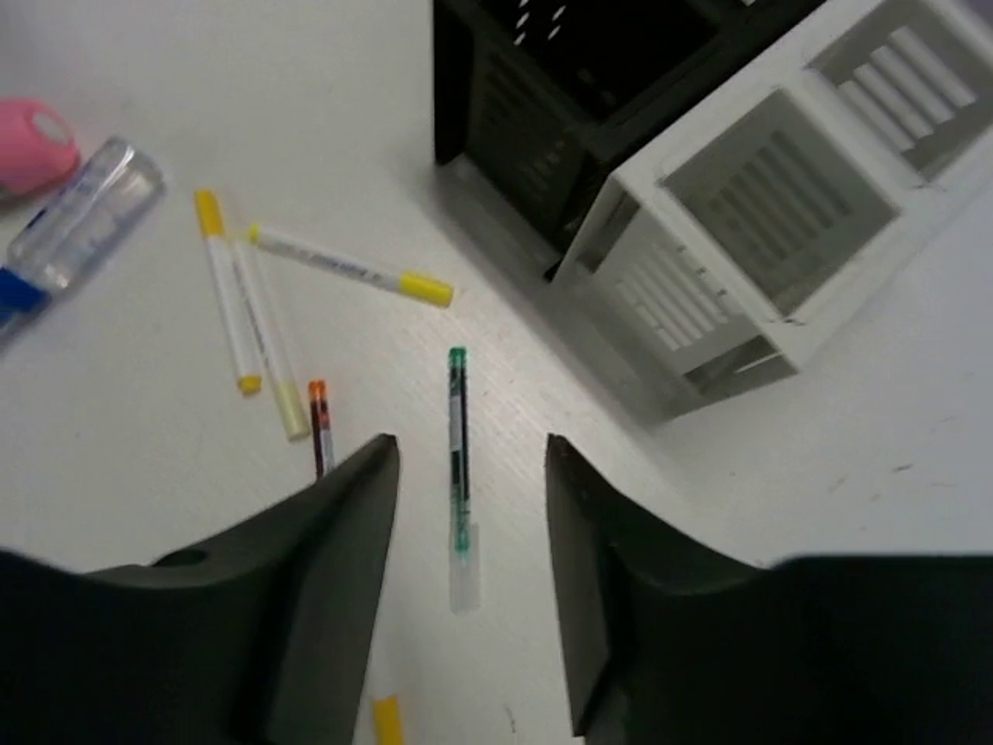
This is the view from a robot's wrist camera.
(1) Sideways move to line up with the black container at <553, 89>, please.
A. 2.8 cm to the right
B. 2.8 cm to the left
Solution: A
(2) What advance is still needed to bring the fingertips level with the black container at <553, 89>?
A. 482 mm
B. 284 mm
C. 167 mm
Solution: C
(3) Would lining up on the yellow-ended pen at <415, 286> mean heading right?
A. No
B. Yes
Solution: A
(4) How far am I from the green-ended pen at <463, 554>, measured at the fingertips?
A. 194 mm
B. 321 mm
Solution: A
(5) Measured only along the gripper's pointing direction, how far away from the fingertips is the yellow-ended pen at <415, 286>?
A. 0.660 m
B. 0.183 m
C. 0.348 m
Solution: B
